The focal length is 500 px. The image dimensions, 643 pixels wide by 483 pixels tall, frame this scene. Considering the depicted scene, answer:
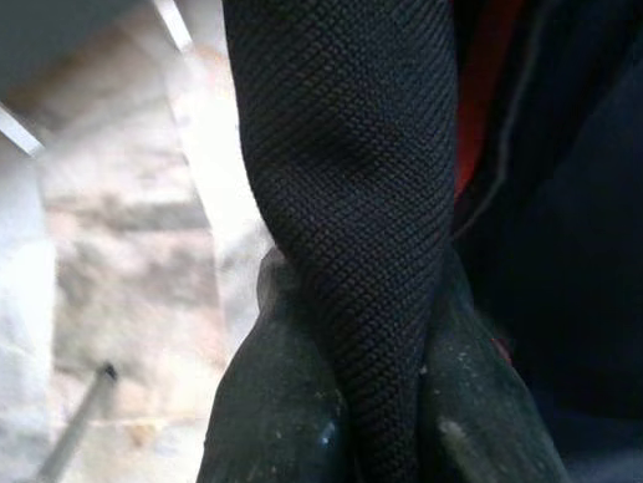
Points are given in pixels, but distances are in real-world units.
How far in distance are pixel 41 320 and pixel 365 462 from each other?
965mm

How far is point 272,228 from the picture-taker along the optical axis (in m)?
0.061

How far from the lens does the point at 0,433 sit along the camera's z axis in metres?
0.804

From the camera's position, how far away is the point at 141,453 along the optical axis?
0.761 meters

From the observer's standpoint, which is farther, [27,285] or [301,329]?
[27,285]

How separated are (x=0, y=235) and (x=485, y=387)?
1.110 m

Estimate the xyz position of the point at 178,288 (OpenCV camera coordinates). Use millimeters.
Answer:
(-248, 81, 864)

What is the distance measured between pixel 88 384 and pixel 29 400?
0.349 ft

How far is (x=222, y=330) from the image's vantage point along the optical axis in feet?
2.694

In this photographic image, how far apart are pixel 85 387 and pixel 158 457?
0.176m

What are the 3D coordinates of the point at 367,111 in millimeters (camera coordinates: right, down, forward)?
(5, -15, 56)

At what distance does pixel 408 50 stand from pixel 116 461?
2.805 feet

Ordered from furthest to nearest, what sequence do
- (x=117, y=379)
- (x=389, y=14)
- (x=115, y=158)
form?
(x=115, y=158)
(x=117, y=379)
(x=389, y=14)

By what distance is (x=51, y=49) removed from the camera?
0.827 metres

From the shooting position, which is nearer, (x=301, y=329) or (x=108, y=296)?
(x=301, y=329)

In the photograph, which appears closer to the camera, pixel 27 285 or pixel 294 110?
pixel 294 110

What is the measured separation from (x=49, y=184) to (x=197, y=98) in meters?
0.344

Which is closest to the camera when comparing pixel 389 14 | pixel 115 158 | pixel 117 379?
pixel 389 14

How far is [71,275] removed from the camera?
0.903 m

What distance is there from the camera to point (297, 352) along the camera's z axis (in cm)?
6.0

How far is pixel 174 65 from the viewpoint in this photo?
108.5 centimetres

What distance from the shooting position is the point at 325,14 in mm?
54

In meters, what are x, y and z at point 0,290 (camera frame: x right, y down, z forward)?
(-0.592, 0.091, 0.909)
